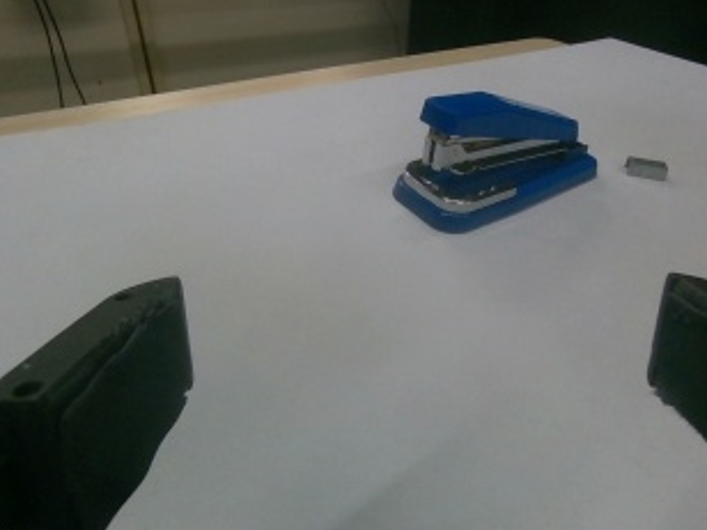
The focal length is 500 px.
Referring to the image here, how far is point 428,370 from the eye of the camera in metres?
0.19

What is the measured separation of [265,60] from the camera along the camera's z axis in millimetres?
1561

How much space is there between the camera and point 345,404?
0.582 feet

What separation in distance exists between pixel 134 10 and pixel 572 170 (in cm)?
133.0

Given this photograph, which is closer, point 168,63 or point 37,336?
point 37,336

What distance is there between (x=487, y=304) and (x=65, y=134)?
29.9 centimetres

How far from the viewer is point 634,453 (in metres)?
0.17

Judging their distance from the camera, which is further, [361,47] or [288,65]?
[361,47]

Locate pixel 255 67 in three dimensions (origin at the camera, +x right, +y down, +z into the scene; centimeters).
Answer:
(-30.1, -61.3, 155.3)

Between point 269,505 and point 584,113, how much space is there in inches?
15.25

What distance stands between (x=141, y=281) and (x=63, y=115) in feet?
0.89

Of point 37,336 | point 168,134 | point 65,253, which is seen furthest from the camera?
point 168,134

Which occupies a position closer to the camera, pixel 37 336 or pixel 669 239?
pixel 37 336

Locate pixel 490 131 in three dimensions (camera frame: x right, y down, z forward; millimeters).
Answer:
(72, -70, 258)

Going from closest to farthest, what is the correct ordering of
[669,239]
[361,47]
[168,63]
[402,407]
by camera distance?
1. [402,407]
2. [669,239]
3. [168,63]
4. [361,47]

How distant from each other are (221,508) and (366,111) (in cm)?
31.3

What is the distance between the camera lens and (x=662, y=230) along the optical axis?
27.2 centimetres

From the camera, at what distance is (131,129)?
1.140 ft

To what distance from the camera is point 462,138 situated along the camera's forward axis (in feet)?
0.85

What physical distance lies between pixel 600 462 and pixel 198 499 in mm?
129

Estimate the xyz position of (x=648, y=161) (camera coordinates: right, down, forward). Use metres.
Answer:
(0.196, -0.068, 0.322)

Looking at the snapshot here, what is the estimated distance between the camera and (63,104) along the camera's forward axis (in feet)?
4.12

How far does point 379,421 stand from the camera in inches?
6.80
